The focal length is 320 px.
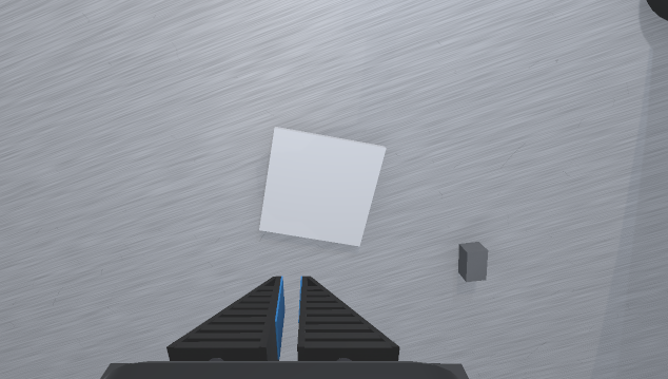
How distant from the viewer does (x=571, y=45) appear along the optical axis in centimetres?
27.3

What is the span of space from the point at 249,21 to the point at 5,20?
0.190 metres

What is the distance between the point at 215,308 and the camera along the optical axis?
32.6cm

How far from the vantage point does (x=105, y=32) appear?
0.230 metres

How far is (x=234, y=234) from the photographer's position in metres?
0.299

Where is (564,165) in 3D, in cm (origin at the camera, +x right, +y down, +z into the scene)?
(20.3, -2.2, 30.8)

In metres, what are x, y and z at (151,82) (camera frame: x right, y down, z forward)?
(-0.153, -0.088, 0.246)

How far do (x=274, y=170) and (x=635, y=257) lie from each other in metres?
0.369

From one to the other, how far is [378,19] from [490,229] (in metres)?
0.219

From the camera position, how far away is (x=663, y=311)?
378mm

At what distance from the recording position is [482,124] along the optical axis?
287 millimetres

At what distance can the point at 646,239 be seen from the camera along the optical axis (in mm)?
344

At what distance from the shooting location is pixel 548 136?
0.297 metres
